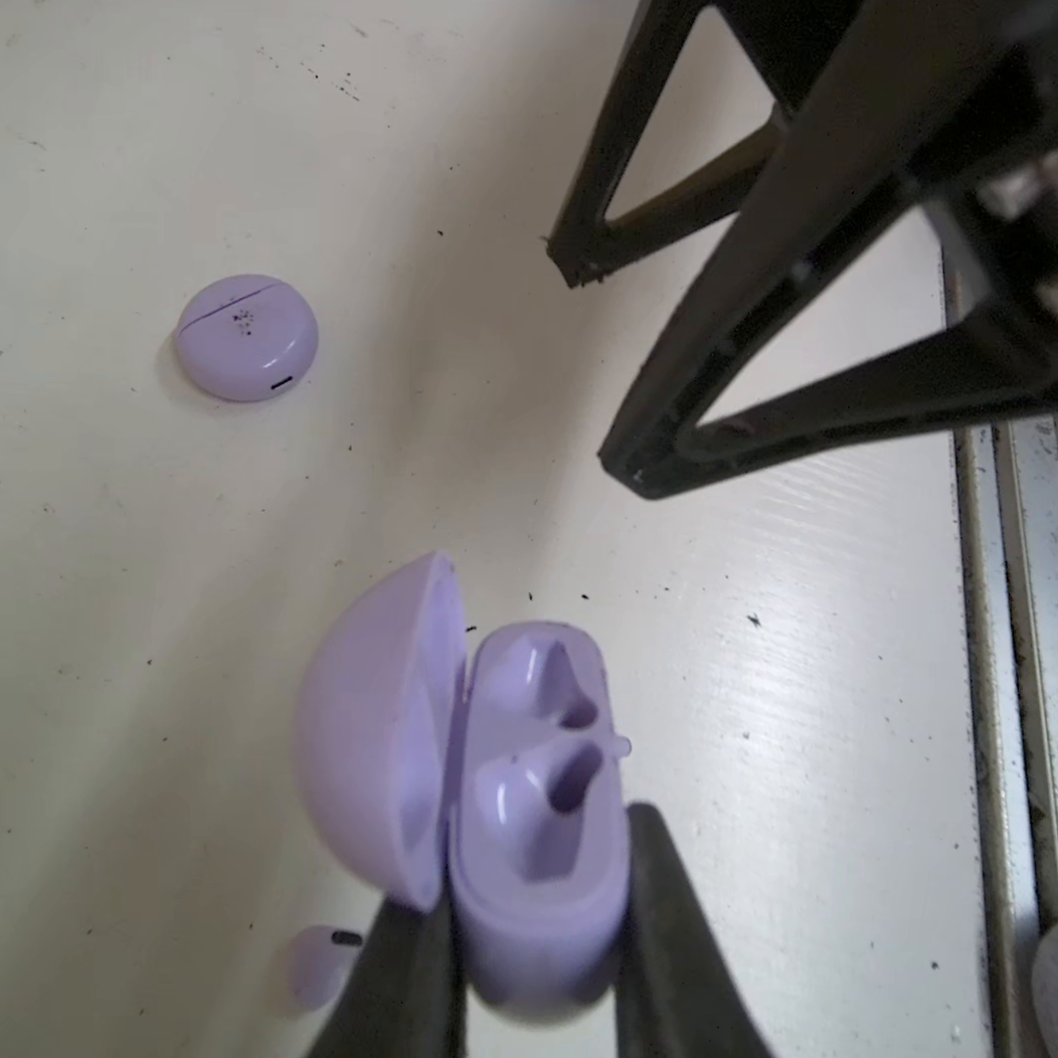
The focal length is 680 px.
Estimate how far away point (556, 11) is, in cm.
41.9
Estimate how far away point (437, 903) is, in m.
0.07
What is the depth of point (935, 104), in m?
0.07
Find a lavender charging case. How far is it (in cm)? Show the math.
Position in the image: (454, 768)
Opposite edges: (336, 624), (625, 903)
Span in the image = √((625 − 336)² + (903 − 624)²) = 402 px
Real span ≈ 4.5 cm
Distance = focal length × real span ÷ span in the image = 680 × 4.5 ÷ 402 = 7.6 cm
